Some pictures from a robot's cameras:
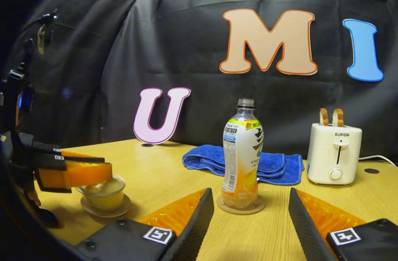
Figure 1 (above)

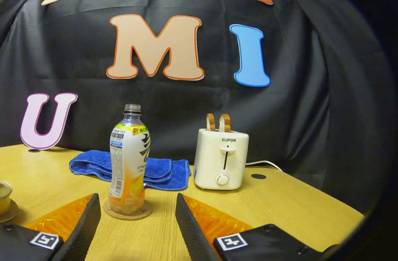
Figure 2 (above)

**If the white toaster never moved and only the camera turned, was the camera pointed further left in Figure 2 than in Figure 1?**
no

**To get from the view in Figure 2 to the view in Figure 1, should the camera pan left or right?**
left

